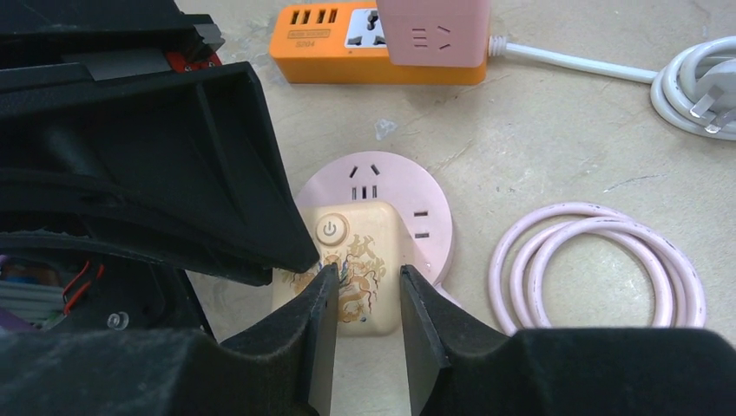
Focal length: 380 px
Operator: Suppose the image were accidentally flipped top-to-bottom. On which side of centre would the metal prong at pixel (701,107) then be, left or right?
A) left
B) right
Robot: B)
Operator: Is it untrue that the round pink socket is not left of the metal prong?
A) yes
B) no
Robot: A)
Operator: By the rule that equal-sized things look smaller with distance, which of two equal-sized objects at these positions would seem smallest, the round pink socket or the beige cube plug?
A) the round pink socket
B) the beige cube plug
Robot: A)
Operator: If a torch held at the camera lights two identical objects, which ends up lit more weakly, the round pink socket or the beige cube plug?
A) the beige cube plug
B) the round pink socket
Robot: B)
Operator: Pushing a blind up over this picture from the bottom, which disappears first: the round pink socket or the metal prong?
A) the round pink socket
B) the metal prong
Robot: A)
